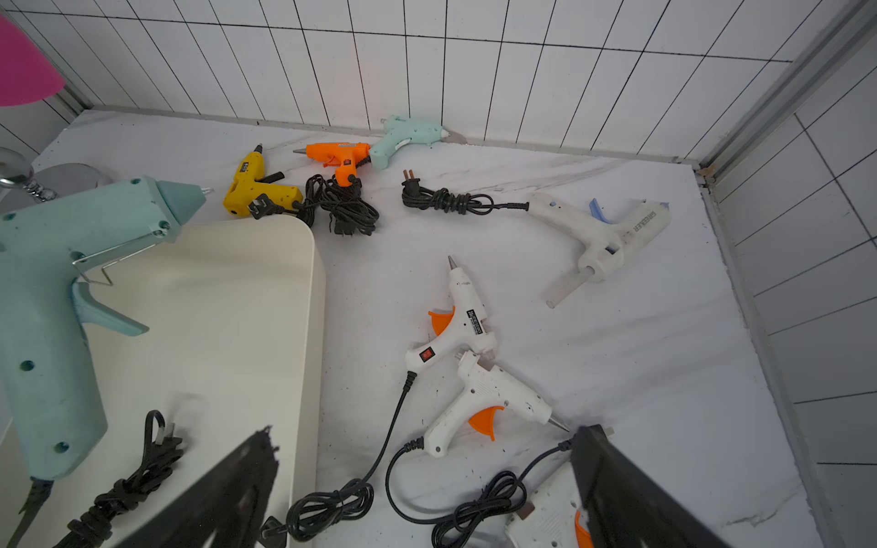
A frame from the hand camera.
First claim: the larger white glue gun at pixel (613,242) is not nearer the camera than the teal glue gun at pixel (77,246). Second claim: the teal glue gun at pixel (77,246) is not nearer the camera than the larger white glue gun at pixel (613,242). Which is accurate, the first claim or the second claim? The first claim.
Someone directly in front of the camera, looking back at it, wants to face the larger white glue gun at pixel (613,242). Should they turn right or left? Left.
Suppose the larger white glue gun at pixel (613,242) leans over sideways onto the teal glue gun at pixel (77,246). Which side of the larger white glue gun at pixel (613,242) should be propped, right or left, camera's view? Left.
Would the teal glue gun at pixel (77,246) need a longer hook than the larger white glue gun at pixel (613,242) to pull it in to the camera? No.
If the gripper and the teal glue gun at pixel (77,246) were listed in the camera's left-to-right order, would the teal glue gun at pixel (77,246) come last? No.
